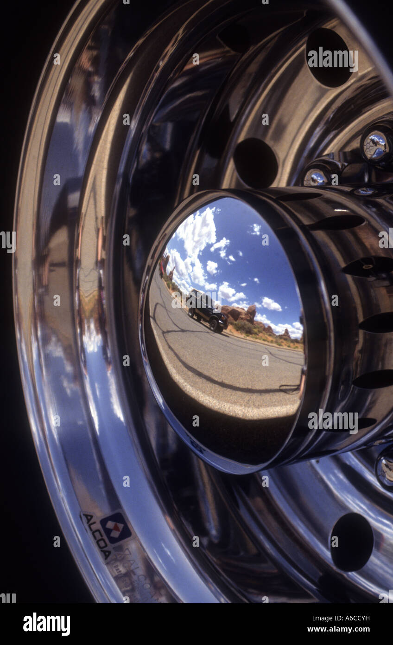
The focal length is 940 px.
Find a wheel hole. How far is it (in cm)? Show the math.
Location: (351, 542)
Edges: (348, 570), (354, 512)
Size in the image = sqrt((354 - 348)**2 + (570 - 512)**2) = 58 px
Real size ~ 5.9 cm
Depth = focal length * real size / size in the image = 940 * 5.9 / 58 = 95.6 cm
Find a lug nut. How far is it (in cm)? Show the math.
Location: (322, 173)
Edges: (303, 179), (343, 165)
Size in the image = sqrt((343 - 303)**2 + (179 - 165)**2) = 42 px
Real size ~ 4.3 cm
Depth = focal length * real size / size in the image = 940 * 4.3 / 42 = 96.2 cm
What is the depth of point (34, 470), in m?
1.05
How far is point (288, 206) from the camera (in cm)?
83.2
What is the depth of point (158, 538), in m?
1.03
